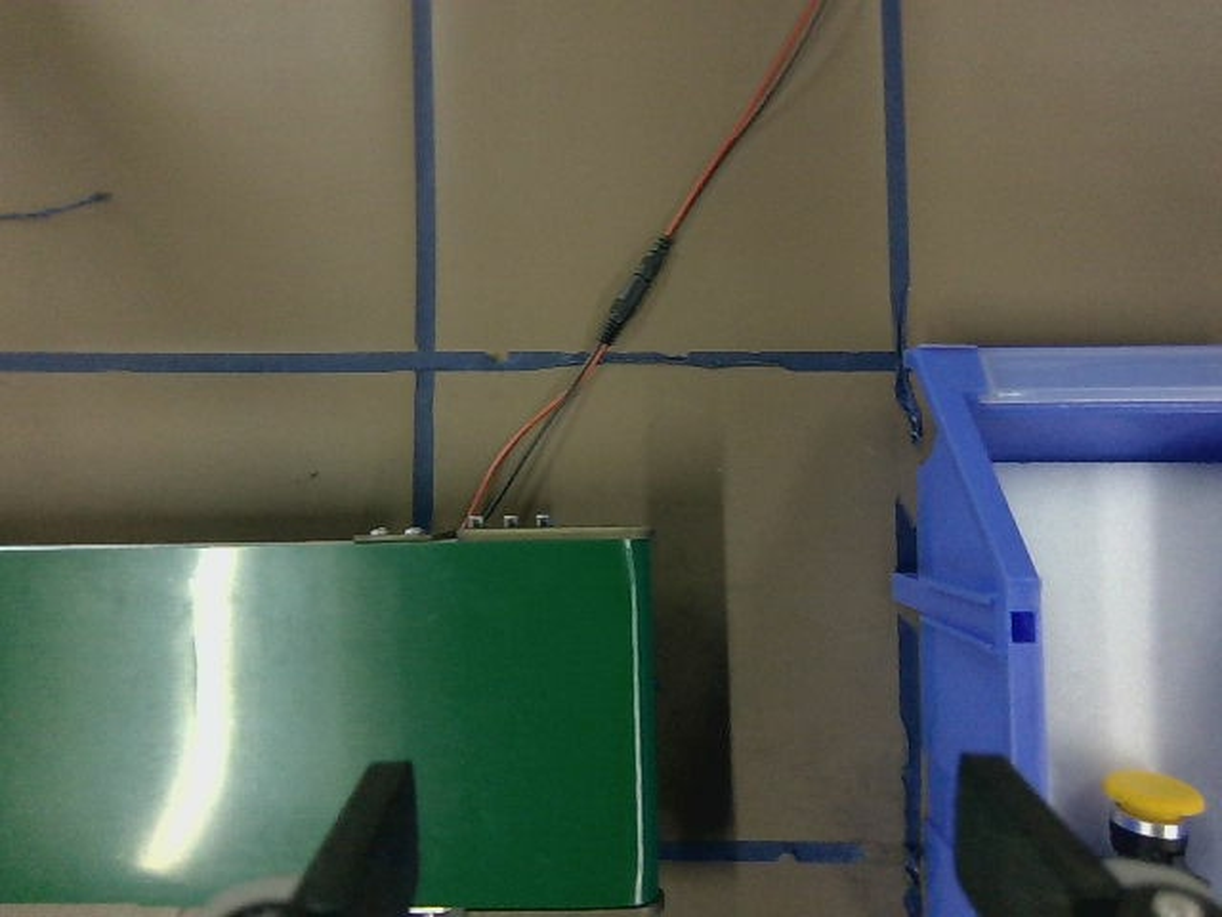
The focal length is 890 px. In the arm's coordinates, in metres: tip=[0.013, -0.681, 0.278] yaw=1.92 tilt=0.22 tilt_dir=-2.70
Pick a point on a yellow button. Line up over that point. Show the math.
Yellow button: pixel (1152, 797)
Going straight down, the gripper lands at: (657, 652)
Offset right in the picture ≈ 0.209 m
Offset up in the picture ≈ -0.066 m
Picture right, in the arm's axes = (cos(yaw), sin(yaw)) = (cos(1.92), sin(1.92)) = (-0.342, 0.940)
Picture up, in the arm's axes = (-sin(yaw), cos(yaw)) = (-0.940, -0.342)
Move = offset right × picture right + offset up × picture up = 0.209 × (-0.342, 0.940) + (-0.066) × (-0.940, -0.342) = (-0.009, 0.219) m
New position = tip + move = (0.013, -0.681) + (-0.009, 0.219) = (0.004, -0.462) m
Length of the move = √((-0.009)² + 0.219²) = 0.219 m
Lined up to begin with (within 0.02 m)? 0.219 ≥ 0.02, so no
